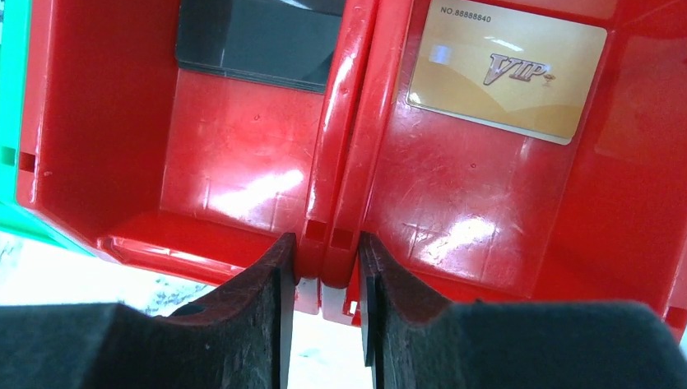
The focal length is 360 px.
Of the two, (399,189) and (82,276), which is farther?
(82,276)

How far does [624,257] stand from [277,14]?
0.662 feet

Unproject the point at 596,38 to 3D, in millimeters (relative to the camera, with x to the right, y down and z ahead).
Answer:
(127, -78, 176)

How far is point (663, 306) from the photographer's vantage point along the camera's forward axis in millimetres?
132

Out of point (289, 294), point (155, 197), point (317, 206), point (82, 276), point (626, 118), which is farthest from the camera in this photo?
point (82, 276)

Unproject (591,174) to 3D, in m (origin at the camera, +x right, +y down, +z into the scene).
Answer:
(0.123, -0.010, 0.174)

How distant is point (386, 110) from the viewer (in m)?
0.122

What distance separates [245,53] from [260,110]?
32mm

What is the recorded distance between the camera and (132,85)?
0.575ft

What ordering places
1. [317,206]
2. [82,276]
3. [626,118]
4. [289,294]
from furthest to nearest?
[82,276]
[626,118]
[317,206]
[289,294]

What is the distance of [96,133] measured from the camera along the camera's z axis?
0.523ft

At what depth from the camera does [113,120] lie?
16.8cm

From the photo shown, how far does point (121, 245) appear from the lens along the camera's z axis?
16.7 cm

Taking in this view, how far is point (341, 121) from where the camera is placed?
0.125 m

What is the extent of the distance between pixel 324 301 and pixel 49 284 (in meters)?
0.206

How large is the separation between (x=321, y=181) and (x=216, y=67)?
11.6 cm

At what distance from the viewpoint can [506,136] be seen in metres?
0.188

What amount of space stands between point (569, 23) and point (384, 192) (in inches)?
4.94

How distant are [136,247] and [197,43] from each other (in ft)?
0.375

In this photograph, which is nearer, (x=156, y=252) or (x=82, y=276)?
(x=156, y=252)

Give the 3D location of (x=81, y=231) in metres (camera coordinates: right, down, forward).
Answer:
(-0.117, 0.017, 0.158)

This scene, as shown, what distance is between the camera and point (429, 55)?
0.185 m

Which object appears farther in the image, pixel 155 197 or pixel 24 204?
pixel 155 197
